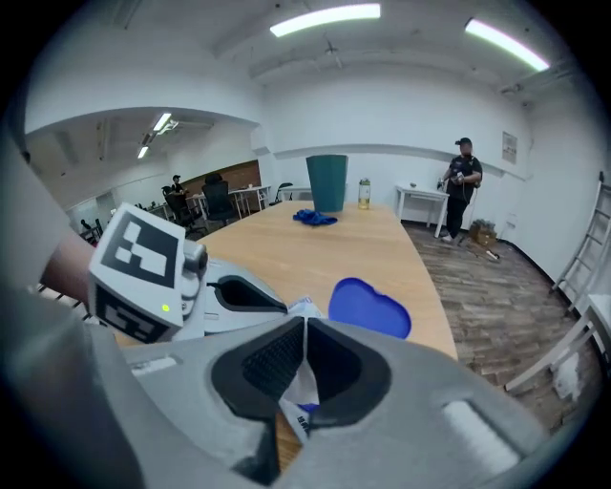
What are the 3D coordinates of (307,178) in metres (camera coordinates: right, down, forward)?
(-0.003, -1.438, 2.887)

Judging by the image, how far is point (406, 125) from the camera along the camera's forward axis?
171.7cm

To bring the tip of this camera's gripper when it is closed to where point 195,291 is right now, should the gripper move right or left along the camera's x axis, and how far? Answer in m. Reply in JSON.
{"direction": "left", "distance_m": 0.088}

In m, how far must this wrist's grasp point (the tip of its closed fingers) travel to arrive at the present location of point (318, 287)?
0.172

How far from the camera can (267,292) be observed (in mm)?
176

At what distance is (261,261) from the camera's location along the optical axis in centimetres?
36.9

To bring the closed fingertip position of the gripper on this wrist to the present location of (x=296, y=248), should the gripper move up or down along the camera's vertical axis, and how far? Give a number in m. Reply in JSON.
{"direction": "up", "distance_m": 0.044}

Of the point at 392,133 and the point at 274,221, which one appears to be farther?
the point at 392,133

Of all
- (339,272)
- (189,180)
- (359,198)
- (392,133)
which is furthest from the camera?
(189,180)

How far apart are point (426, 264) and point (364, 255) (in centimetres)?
166.0

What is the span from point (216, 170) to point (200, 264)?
15.879ft

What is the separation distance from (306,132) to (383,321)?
320.5cm

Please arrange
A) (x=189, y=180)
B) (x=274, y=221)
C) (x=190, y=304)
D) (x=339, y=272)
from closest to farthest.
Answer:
1. (x=190, y=304)
2. (x=339, y=272)
3. (x=274, y=221)
4. (x=189, y=180)

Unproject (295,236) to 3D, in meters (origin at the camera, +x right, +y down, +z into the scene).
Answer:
(-0.044, -0.033, 0.499)

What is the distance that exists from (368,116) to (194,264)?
3.073m

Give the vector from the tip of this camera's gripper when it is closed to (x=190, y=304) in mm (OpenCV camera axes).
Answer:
(-89, -5, -13)

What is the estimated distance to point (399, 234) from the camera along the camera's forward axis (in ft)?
1.529

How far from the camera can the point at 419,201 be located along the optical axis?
223.8 centimetres

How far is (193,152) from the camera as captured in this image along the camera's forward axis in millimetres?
3496

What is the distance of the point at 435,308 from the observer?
19.4cm

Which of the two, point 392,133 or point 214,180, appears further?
point 214,180

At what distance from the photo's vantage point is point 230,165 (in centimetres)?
330.0

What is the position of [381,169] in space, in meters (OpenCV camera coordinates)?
(1.349, -1.404, 2.299)

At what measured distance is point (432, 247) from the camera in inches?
67.27

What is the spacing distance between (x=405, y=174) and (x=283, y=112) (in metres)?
2.688

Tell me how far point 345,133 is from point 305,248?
9.088 feet
